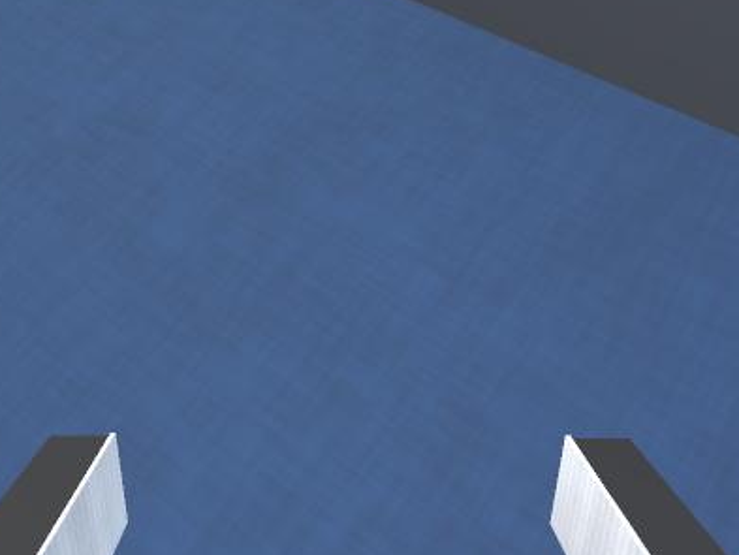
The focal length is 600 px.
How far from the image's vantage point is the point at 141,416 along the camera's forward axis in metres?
0.343

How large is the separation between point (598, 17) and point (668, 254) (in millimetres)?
306

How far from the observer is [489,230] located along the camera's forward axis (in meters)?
0.388

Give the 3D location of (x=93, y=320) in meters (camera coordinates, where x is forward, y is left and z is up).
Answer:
(0.372, 0.176, -0.028)

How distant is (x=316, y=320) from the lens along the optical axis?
36.6cm

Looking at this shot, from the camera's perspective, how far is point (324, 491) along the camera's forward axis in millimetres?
322

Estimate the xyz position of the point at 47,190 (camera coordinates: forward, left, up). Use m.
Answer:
(0.417, 0.228, 0.061)

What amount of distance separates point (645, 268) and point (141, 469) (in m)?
0.319

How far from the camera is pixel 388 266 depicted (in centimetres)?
38.0

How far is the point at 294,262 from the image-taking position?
38.4 centimetres

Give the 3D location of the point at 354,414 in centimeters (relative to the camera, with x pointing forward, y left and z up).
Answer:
(34.0, 0.9, -7.9)

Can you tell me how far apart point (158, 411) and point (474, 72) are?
318 millimetres

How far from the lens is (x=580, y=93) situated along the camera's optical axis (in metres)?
0.433

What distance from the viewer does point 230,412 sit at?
34.3cm

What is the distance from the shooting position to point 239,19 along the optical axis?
1.576ft

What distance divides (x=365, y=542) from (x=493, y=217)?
21.2cm
